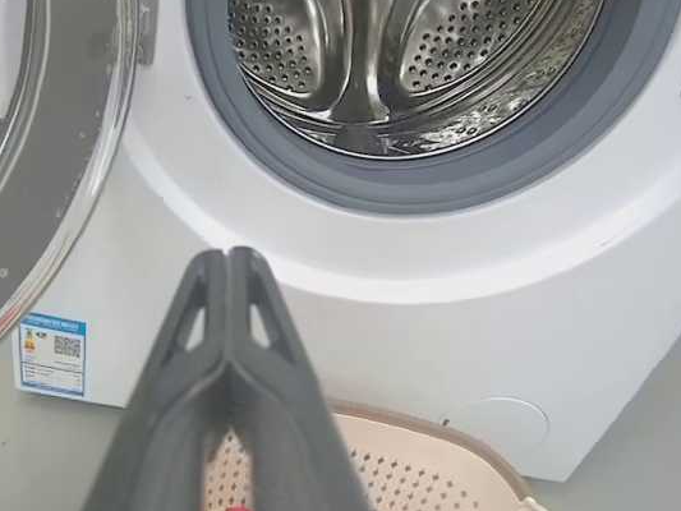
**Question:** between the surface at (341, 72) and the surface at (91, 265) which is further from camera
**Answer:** surface at (341, 72)

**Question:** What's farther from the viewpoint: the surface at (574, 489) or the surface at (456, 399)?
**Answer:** surface at (574, 489)

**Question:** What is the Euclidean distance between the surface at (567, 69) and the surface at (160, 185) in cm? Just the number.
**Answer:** 33.6

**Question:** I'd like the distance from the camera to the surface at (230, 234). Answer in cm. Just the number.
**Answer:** 54.5

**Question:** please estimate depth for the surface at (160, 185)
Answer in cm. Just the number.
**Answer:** 50.8

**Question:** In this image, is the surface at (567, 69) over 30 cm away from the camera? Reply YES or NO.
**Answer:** YES.

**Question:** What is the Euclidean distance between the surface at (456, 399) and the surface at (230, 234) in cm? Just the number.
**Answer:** 28.5

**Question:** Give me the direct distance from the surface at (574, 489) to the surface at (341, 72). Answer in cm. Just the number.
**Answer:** 59.0

